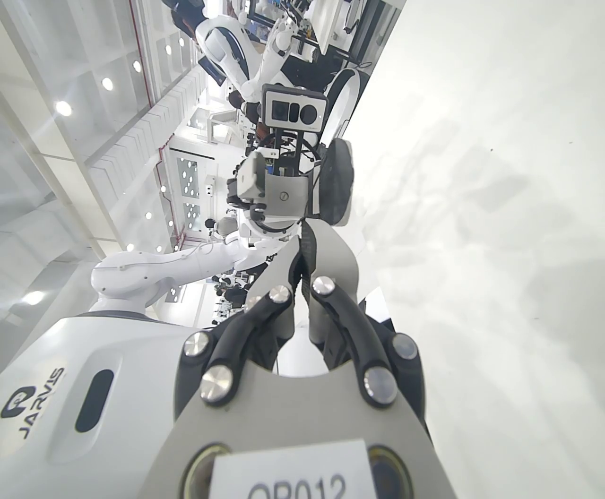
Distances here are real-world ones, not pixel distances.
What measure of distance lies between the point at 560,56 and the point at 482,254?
0.494 feet

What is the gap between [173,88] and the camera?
451.0 cm

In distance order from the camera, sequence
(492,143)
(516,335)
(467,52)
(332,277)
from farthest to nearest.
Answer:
(467,52) > (492,143) > (516,335) > (332,277)

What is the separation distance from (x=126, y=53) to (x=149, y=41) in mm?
482

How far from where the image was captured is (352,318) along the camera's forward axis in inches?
2.95

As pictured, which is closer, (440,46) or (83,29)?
(440,46)

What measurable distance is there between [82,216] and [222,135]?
9.496 ft

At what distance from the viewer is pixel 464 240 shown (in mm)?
201

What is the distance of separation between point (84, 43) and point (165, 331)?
4.972m

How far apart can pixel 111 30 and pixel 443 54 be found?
548.1 cm

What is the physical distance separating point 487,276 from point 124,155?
517.5 cm

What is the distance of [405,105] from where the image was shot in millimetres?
304

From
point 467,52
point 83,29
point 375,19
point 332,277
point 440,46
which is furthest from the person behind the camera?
point 83,29

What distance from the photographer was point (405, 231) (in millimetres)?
278

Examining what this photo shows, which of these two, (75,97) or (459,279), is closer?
(459,279)

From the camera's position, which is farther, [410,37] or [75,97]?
[75,97]

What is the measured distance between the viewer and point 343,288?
0.313 feet

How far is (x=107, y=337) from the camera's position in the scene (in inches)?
13.28

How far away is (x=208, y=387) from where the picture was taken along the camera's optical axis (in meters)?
0.057

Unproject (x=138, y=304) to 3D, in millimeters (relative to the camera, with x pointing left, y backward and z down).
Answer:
(386, -455, 151)

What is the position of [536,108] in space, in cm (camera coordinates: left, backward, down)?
(-16.6, -15.9, -9.5)

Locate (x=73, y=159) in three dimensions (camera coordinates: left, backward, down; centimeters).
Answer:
(330.2, -284.8, -102.1)

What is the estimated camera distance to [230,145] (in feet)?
16.007
